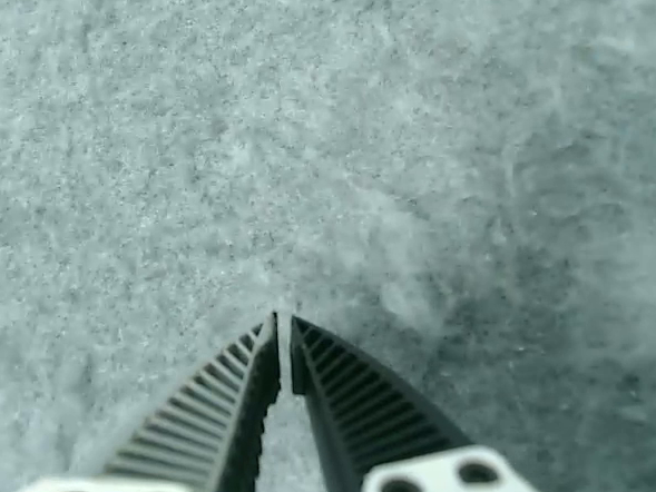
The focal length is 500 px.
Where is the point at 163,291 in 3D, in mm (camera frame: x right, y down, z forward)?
(-52, 14, 158)

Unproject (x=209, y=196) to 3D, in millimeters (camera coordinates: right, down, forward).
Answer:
(-38, -16, 162)

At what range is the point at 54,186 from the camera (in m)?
0.176

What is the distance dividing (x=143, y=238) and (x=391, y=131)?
0.086 metres

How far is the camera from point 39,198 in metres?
0.177

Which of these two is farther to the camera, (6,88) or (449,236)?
(6,88)

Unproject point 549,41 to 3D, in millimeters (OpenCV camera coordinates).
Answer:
(65, -60, 147)

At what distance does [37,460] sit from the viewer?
15.8cm

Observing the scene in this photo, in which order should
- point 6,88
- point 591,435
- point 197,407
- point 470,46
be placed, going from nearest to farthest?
point 197,407 < point 591,435 < point 470,46 < point 6,88

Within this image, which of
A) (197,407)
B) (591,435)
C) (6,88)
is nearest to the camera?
(197,407)

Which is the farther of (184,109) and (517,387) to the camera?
(184,109)

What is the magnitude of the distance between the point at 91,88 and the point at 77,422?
0.113 metres

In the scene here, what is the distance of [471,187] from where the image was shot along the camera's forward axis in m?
0.143

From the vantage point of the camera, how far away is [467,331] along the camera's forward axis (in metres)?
0.136

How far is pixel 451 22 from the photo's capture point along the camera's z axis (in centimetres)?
15.5

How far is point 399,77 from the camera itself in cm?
15.5

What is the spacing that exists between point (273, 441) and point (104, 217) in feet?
0.300

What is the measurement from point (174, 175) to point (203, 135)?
0.053 feet

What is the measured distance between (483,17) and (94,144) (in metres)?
0.135

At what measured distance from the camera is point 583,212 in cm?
13.5

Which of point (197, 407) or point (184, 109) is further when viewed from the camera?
point (184, 109)

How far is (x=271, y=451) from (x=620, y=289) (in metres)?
0.103

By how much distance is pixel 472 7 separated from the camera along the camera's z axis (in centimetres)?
15.4
